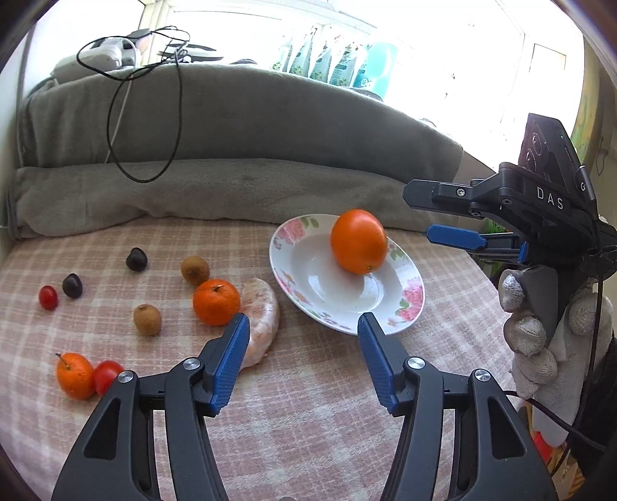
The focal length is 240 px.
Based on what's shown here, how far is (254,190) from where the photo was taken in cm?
28.5

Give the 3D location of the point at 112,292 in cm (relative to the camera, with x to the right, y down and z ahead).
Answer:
(-18.8, 3.5, 17.5)

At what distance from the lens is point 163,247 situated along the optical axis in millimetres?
238

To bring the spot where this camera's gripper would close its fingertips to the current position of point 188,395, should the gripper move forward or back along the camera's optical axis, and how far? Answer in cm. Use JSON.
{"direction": "back", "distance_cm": 7.1}

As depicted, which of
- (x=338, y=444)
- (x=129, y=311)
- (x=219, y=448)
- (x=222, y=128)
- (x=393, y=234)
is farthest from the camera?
(x=393, y=234)

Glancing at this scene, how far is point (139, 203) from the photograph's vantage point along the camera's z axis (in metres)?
0.23

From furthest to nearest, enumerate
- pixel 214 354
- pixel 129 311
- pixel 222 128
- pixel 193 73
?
pixel 222 128 → pixel 193 73 → pixel 129 311 → pixel 214 354

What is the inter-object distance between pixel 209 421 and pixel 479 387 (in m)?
0.16

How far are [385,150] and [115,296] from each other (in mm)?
420

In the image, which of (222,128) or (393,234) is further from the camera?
(393,234)

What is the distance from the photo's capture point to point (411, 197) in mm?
136

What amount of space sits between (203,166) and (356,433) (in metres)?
0.32

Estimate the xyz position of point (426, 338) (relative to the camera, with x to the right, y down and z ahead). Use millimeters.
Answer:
(139, 94, 233)

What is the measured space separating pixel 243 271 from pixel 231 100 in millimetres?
211

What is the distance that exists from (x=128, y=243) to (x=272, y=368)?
0.22 metres

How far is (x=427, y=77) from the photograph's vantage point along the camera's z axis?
919 millimetres

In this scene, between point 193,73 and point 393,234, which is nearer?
point 193,73

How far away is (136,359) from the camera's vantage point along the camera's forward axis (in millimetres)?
142

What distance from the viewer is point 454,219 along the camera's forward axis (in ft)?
1.40

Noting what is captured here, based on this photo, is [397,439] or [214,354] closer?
[214,354]

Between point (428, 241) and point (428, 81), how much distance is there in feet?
4.03

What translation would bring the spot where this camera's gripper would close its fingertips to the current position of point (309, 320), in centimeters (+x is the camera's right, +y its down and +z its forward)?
(0.5, 2.7, 9.1)

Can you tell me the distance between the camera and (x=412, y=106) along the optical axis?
1.07 meters

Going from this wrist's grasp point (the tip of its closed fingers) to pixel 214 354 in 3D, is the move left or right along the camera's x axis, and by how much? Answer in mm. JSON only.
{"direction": "left", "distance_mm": 35}

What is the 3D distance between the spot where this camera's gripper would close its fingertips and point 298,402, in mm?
81

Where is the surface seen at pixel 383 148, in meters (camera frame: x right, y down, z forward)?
(0.131, -0.177, 0.345)

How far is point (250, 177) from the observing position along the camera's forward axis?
282 mm
